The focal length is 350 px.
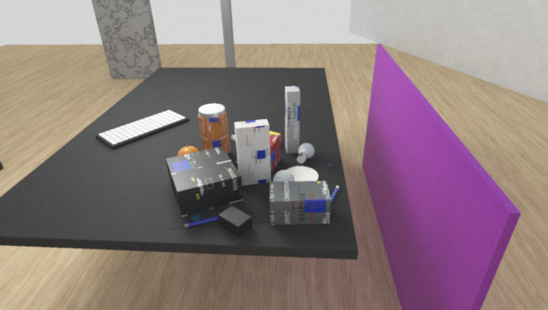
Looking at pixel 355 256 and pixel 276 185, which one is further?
pixel 276 185

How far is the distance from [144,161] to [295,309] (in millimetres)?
786

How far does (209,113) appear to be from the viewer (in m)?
1.017

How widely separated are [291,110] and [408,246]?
26.50 inches

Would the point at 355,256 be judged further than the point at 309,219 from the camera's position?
No

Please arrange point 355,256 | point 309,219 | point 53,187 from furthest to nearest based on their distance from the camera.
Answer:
point 53,187 > point 309,219 > point 355,256

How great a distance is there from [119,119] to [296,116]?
74.7 cm

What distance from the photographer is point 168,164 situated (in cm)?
92.8

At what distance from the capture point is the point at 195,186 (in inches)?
32.91

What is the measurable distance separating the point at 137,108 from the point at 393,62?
44.12 inches

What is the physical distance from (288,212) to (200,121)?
1.350 feet

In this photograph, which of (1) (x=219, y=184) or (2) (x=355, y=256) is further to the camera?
(1) (x=219, y=184)

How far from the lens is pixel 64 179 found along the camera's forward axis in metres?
1.012

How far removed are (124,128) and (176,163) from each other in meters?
0.448

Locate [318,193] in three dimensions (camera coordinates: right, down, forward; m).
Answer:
(0.102, 0.089, 0.814)

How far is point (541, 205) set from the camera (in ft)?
6.088

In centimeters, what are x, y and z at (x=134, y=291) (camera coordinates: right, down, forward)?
(-56.3, 55.3, 142.8)

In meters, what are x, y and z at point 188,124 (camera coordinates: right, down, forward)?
(-0.321, -0.115, 1.325)

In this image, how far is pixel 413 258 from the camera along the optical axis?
1.212 m

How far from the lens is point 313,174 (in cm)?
100.1

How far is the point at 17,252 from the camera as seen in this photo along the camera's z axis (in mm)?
1628

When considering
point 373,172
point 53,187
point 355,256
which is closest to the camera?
point 355,256

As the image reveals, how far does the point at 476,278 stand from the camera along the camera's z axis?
78.2 cm
